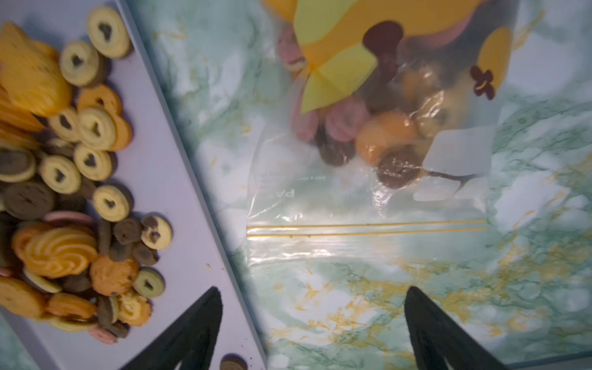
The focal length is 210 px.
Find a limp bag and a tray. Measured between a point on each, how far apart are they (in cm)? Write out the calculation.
Limp bag: pixel (373, 159), depth ≈ 16.3 cm
Tray: pixel (155, 171), depth ≈ 17.6 cm
Gap in the image plane ≈ 18.2 cm
Depth gap = 17.6 - 16.3 = 1.3 cm
Total distance = sqrt(gap in the image plane^2 + depth gap^2) = sqrt(18.2^2 + 1.3^2) = 18.2 cm
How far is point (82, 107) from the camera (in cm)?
15.8
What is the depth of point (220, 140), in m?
0.17
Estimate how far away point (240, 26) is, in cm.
15.0
